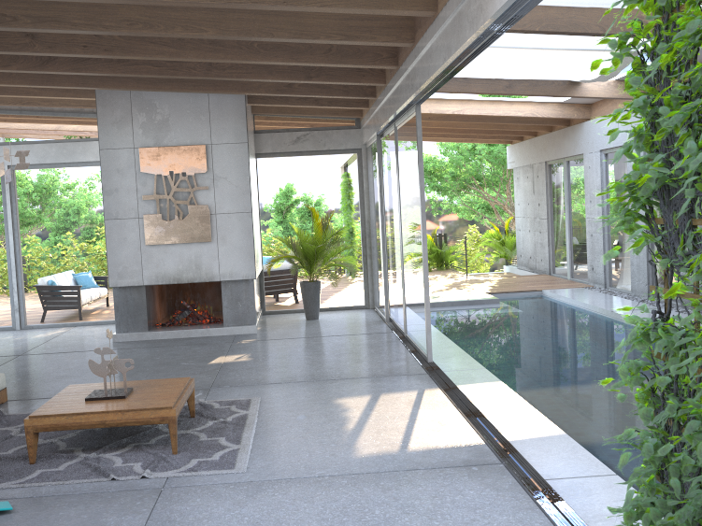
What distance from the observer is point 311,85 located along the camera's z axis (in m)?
11.0

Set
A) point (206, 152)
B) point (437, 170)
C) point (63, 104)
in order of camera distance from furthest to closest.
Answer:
point (437, 170)
point (63, 104)
point (206, 152)

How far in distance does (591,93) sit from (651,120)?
1053 cm

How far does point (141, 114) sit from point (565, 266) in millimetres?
9599

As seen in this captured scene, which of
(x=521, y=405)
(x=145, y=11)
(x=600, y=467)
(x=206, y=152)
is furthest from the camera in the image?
(x=206, y=152)

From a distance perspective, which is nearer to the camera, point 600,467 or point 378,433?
point 600,467

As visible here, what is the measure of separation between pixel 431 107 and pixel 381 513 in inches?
450

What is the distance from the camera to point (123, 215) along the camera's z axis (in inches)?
452

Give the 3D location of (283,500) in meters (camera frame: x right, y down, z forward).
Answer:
(-0.39, 1.38, 4.83)

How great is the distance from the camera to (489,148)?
906 inches

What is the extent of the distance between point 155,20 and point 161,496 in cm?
430

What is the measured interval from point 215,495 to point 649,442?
3014mm

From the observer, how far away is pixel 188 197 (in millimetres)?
11495

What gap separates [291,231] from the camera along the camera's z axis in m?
13.8

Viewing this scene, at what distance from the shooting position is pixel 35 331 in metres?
13.2

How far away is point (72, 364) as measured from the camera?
9870mm

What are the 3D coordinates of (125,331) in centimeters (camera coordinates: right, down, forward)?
(-319, 96, 1171)

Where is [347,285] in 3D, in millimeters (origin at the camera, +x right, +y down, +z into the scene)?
(-63, 376, 13909)

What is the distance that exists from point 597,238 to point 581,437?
31.7 feet

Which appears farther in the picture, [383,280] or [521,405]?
[383,280]

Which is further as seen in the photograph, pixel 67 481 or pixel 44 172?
pixel 44 172

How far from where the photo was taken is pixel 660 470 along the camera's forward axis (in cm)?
276

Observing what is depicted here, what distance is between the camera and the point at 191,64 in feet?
31.7
